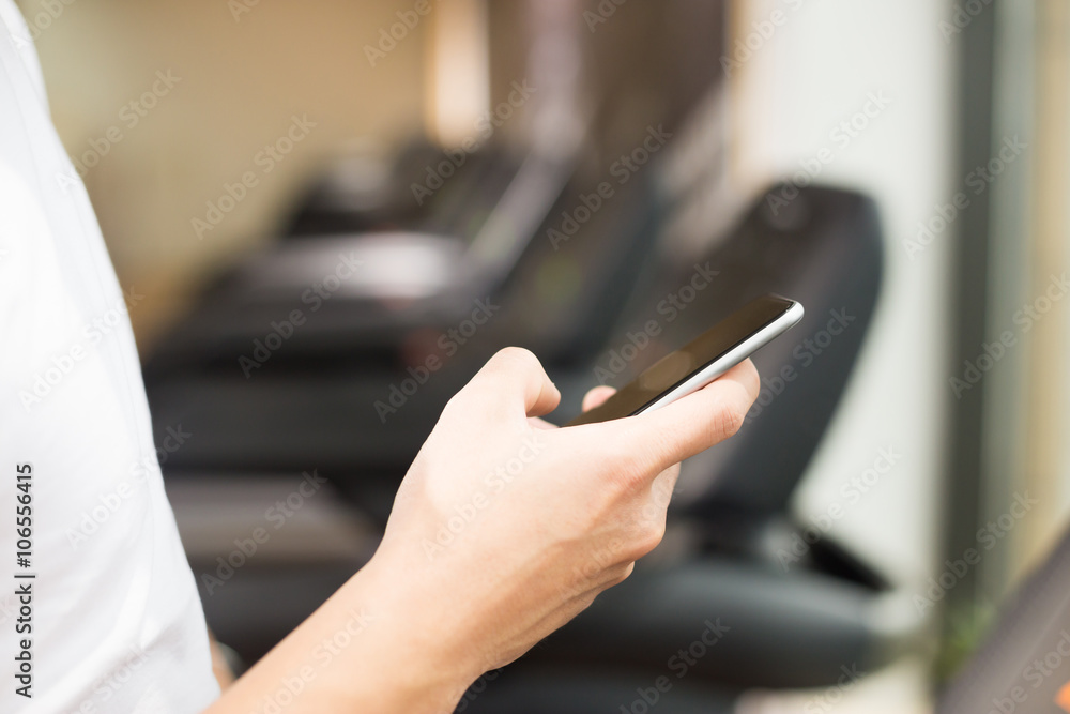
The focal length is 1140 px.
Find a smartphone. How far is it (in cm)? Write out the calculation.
Location: (700, 359)
Edges: (565, 425), (798, 303)
Span in the image = sqrt((798 - 565)**2 + (425 - 303)**2) = 263 px
Actual span ~ 9.5 cm
Depth = focal length * actual span / span in the image = 1140 * 9.5 / 263 = 41.2 cm
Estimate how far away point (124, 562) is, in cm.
39.5
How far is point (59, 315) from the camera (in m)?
0.39
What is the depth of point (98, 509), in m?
0.39
